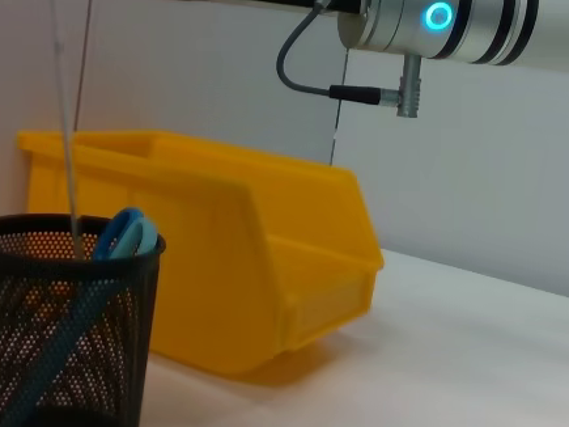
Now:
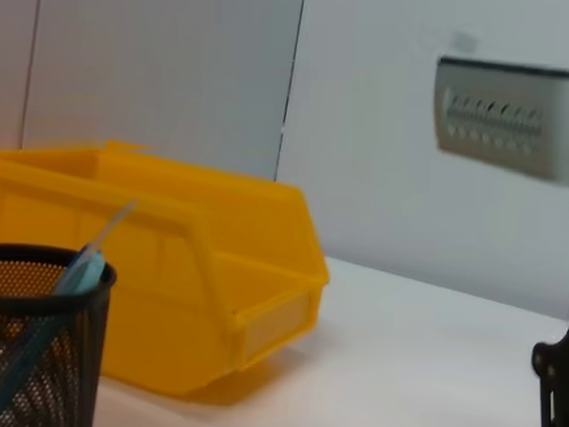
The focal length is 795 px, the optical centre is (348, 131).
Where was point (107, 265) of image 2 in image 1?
[159, 236]
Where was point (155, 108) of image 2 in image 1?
[208, 94]
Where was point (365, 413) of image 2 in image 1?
[422, 398]
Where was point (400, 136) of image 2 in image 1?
[457, 125]
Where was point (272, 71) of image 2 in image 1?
[326, 60]
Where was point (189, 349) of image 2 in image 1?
[241, 327]
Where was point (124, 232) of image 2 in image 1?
[177, 209]
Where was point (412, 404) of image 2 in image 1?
[471, 391]
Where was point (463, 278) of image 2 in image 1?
[523, 270]
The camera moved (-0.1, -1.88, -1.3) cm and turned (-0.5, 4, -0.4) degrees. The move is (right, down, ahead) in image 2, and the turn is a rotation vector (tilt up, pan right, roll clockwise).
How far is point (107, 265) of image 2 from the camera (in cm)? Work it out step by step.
Match in image 1: (159, 236)
Lens distortion: small
Corrected for the turn = (159, 236) rotated by (0.5, -4, 0.4) degrees = (99, 229)
Disparity in y = 229 - 265 = -36 px
Pixels from centre = 229 - 131 = 98 px
Depth = (focal length * move down - pixels from centre * move ahead) / disparity = (795 * (-1.88) - 98 * (-1.3)) / (-36) = (-1494.6 - (-127.4)) / (-36) = -1367.2 / (-36) = 38.0 cm
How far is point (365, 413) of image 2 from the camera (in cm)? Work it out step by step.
Match in image 1: (422, 398)
Lens distortion: small
Corrected for the turn = (422, 398) rotated by (0.5, -4, 0.4) degrees = (364, 390)
Disparity in y = 390 - 413 = -23 px
Pixels from centre = 390 - 131 = 259 px
Depth = (focal length * move down - pixels from centre * move ahead) / disparity = (795 * (-1.88) - 259 * (-1.3)) / (-23) = (-1494.6 - (-336.7)) / (-23) = -1157.9 / (-23) = 50.3 cm
